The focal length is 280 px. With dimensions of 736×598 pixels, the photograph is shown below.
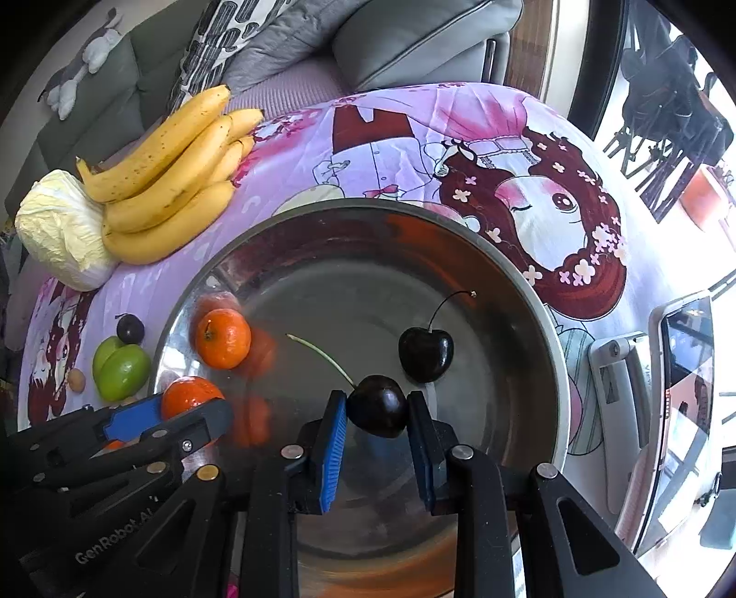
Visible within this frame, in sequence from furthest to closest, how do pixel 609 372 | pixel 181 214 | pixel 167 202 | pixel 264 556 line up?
pixel 181 214 → pixel 167 202 → pixel 609 372 → pixel 264 556

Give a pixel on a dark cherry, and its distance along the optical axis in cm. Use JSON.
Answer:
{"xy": [377, 405], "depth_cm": 10.8}

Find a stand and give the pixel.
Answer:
[619, 414]

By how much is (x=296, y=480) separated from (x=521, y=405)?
4.33 inches

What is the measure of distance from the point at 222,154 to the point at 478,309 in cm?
26.4

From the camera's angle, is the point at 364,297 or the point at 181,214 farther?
the point at 181,214

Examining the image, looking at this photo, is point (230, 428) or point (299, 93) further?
point (299, 93)

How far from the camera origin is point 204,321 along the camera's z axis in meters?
0.15

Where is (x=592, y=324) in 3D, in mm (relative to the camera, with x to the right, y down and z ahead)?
(139, 0, 140)

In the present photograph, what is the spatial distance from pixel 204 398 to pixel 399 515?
12.1 centimetres

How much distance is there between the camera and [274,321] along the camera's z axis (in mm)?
175

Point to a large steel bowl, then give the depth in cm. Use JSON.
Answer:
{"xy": [529, 295], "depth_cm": 12.1}

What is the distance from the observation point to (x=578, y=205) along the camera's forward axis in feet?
0.54

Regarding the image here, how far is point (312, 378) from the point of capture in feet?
0.52

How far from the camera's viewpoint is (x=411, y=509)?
0.405ft

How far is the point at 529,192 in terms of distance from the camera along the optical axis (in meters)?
0.17

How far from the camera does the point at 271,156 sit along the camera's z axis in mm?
249

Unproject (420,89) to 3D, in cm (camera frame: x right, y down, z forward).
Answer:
(6.0, -30.4, 26.8)

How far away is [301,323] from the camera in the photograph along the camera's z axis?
172 mm

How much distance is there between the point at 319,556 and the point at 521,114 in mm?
427
